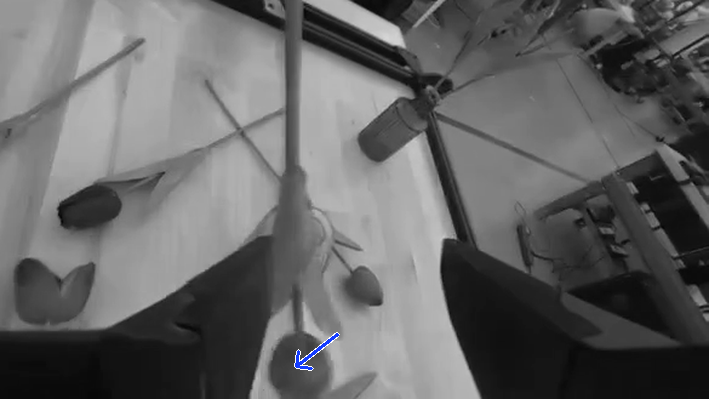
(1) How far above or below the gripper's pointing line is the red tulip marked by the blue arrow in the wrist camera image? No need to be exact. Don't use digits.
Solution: Ten centimetres down
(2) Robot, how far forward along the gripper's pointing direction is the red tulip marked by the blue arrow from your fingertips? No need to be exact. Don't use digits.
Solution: Six centimetres
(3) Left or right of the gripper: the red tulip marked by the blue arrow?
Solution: Left
